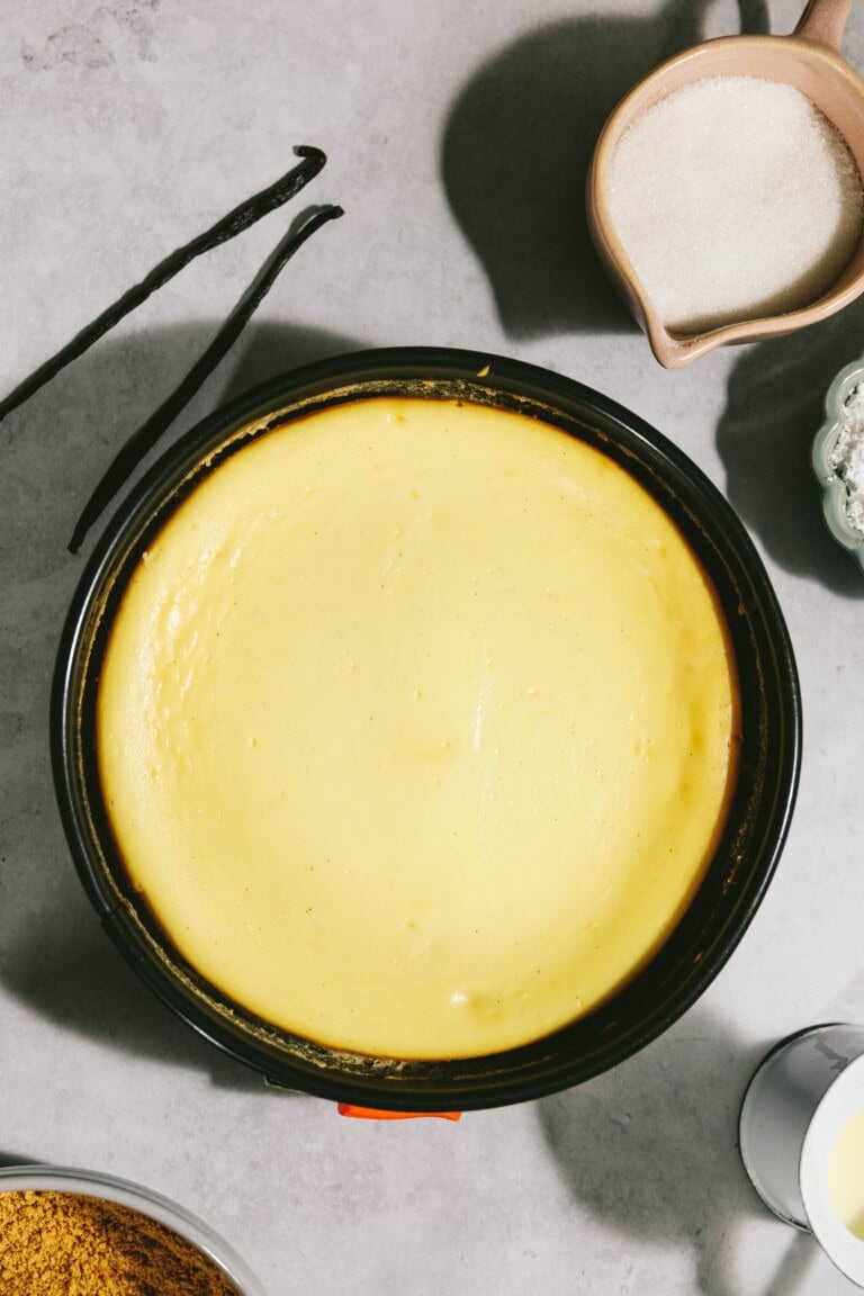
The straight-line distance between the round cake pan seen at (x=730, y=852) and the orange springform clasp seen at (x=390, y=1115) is 142 mm.
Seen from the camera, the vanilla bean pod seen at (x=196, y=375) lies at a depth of 551 mm.
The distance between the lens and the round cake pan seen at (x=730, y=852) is 527 mm.
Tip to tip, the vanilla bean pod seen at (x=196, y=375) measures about 148 mm.
